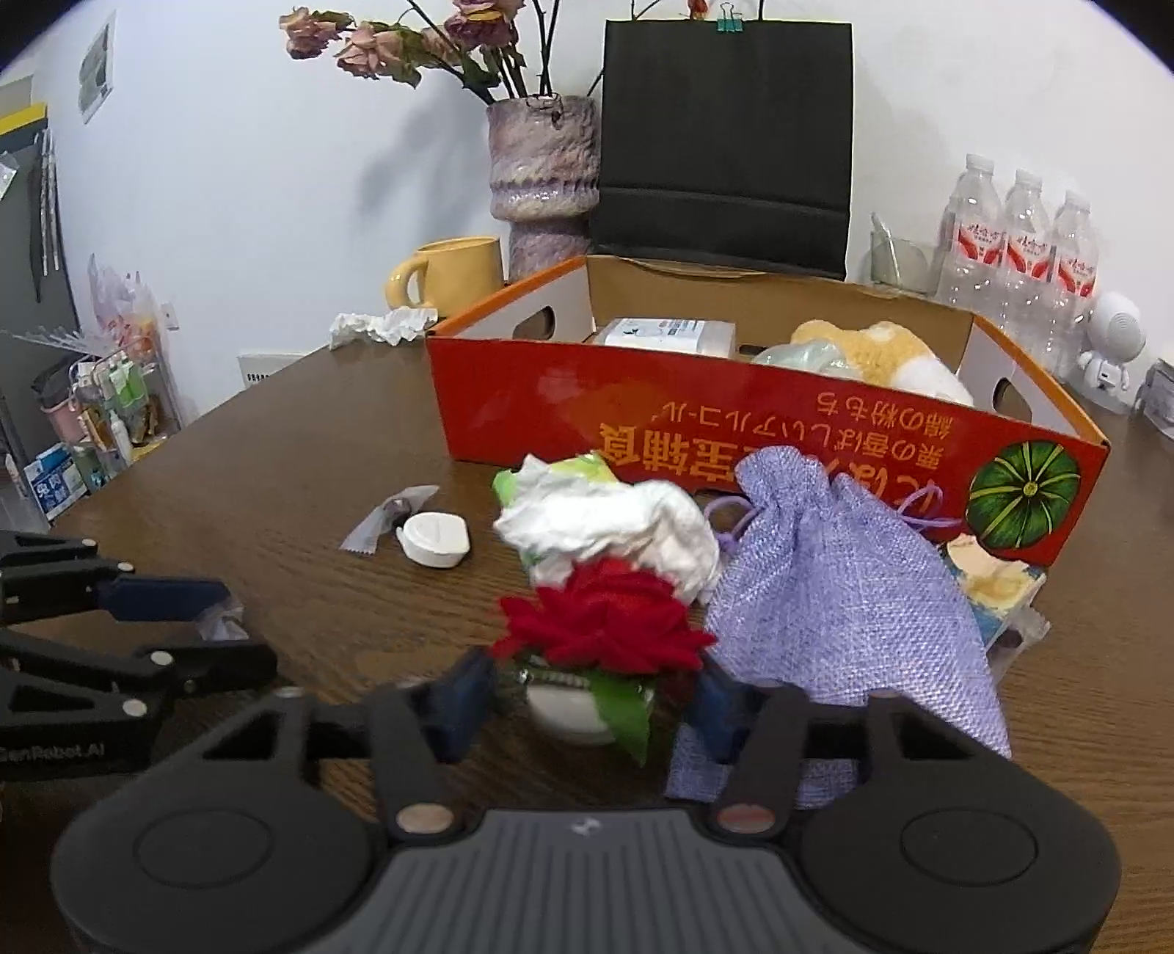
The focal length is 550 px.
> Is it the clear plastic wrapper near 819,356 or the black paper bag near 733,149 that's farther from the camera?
the black paper bag
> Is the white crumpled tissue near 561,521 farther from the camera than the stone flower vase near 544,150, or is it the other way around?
the stone flower vase
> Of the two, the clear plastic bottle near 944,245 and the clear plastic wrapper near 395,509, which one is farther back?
the clear plastic bottle
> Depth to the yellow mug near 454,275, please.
512 millimetres
